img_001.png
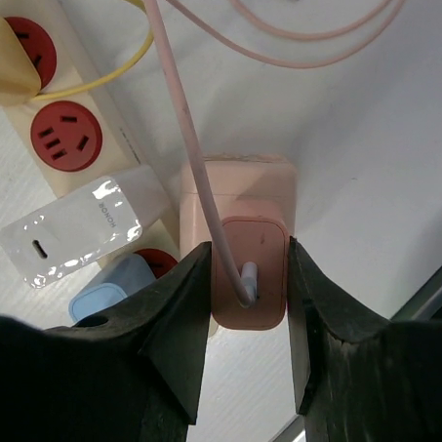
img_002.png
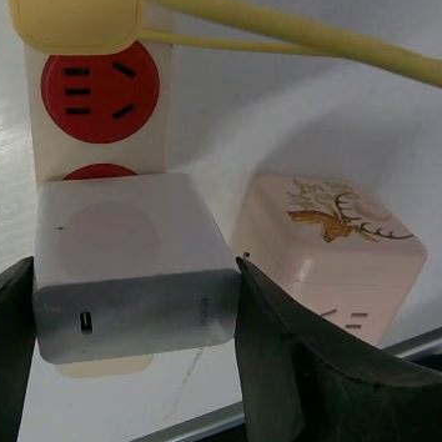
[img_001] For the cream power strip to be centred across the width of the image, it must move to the right.
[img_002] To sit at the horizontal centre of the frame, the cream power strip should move right.
